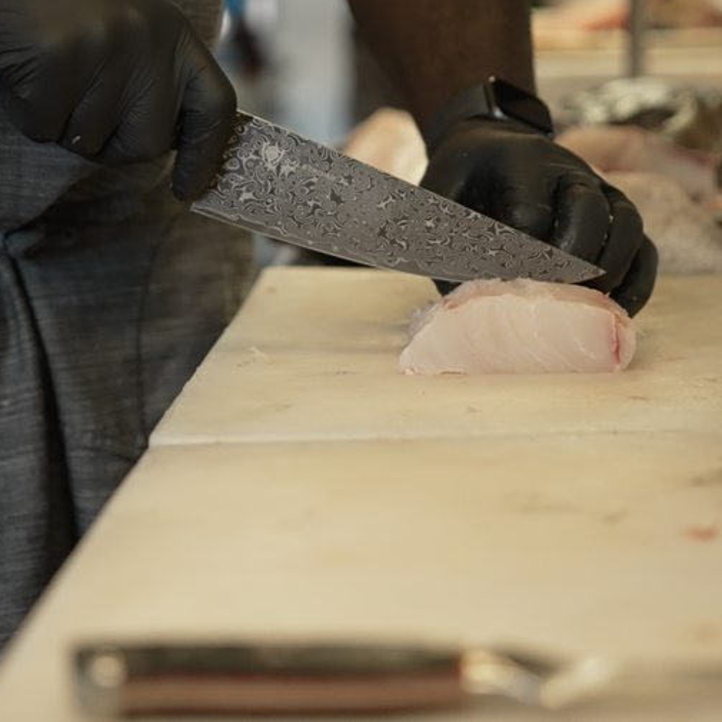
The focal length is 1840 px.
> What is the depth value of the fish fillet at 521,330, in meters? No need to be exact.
About 0.82 meters.
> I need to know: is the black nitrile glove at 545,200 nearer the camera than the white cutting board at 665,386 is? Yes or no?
no
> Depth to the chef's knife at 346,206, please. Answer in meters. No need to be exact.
The chef's knife at 346,206 sits about 0.88 meters away.
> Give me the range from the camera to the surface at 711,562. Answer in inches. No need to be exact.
Around 25 inches.
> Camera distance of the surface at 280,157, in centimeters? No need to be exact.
The depth is 88 centimeters.
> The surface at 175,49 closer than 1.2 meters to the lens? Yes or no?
yes
